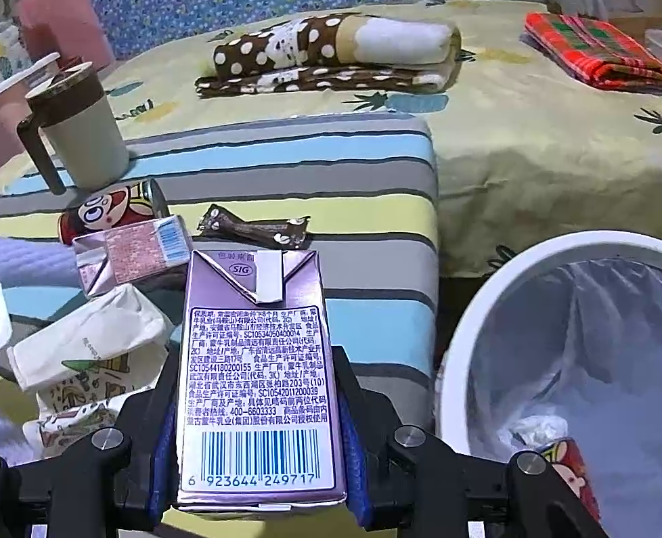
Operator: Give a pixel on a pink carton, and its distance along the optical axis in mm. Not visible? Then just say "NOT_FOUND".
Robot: (134, 258), 217 mm
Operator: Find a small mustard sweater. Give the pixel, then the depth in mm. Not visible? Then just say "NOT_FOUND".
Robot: NOT_FOUND
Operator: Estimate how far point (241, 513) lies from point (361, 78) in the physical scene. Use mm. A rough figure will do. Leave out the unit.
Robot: 715
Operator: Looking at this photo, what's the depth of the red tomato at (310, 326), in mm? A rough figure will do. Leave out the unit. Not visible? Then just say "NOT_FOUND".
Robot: NOT_FOUND
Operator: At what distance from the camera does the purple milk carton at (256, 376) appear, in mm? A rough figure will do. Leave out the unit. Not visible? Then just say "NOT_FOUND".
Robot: 96
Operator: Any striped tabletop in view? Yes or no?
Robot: Yes.
